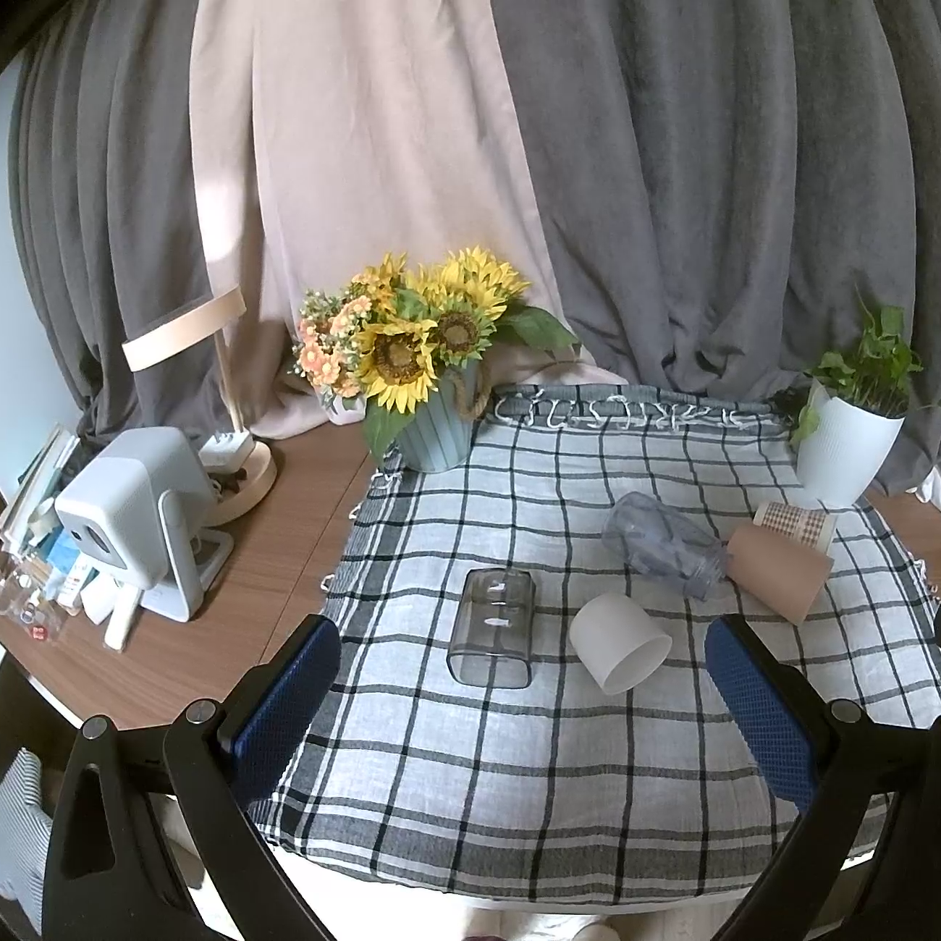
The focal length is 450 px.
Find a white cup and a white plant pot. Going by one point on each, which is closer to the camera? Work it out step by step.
White cup: at (614, 635), depth ≈ 31.9 cm
White plant pot: at (839, 459), depth ≈ 45.3 cm
Compare the depths: 31.9 < 45.3
Answer: white cup
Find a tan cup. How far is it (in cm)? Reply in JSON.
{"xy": [779, 570], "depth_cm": 35.9}
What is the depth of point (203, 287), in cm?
55.6
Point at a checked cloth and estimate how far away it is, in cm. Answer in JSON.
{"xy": [557, 792], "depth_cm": 27.4}
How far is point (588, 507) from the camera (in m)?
0.516
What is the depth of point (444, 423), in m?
0.526
